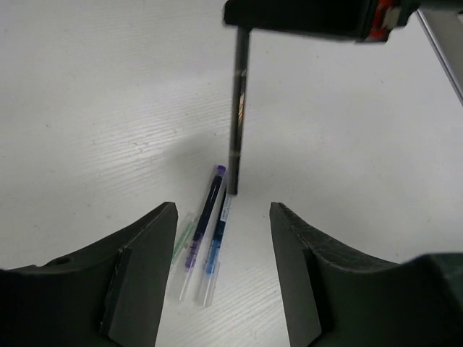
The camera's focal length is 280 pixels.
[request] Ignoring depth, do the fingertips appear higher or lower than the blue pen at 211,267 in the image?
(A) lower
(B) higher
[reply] B
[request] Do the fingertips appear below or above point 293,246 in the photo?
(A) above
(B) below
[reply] A
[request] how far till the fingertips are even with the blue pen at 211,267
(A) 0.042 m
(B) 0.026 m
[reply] B
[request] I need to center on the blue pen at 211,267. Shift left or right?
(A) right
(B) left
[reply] B
